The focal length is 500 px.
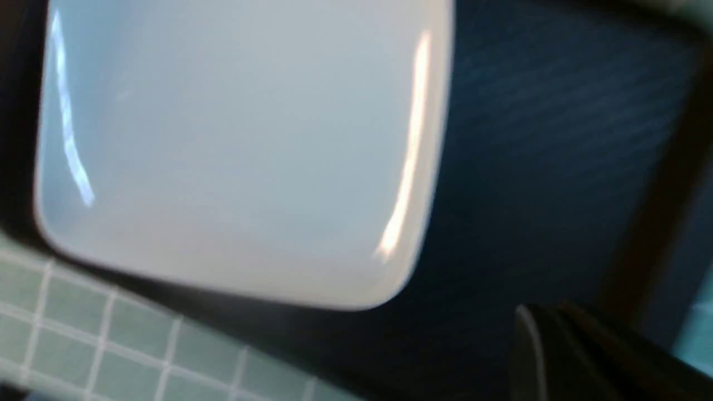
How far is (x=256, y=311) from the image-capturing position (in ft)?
1.072

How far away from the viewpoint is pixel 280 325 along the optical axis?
326 mm

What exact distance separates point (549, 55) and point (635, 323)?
16.1cm

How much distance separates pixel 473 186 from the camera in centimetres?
30.9

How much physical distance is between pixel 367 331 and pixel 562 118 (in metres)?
0.176

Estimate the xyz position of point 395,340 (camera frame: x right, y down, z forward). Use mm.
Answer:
(18, 83, 319)

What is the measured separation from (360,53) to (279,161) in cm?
8.3

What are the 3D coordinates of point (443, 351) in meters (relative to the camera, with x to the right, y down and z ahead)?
(0.048, 0.088, 0.316)

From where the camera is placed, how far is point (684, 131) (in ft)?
0.978

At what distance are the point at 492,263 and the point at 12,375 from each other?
1.097ft

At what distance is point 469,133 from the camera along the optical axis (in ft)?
1.012

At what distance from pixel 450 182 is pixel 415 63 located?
76 millimetres

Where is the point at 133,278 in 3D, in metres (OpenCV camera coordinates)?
(-0.152, 0.045, 0.331)

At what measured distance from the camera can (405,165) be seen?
0.309m

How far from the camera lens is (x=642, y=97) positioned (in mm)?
298

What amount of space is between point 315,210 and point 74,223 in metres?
0.153

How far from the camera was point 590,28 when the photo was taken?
0.976 feet

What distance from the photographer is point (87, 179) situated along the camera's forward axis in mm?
321
